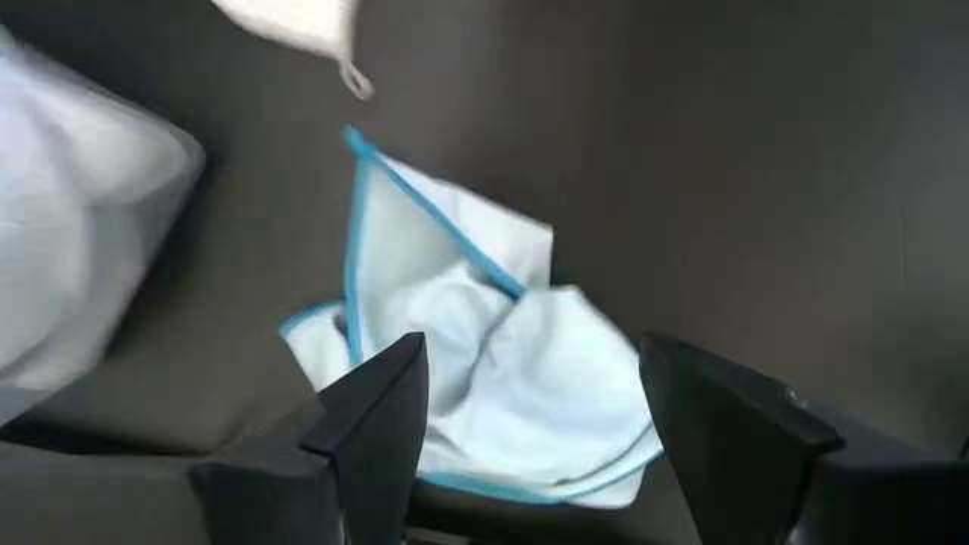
Tell me the distance from the viewpoint to the light blue towel at 542,438. Reply in plain English. The depth is 22.1 cm.
Based on the wrist camera, what up or down move of the end effector aligns it with the light blue towel at 542,438? Reply in plain English. That's 8.9 cm down, gripper frame.
to reach the light blue towel at 542,438 do the jaws go right? Yes.
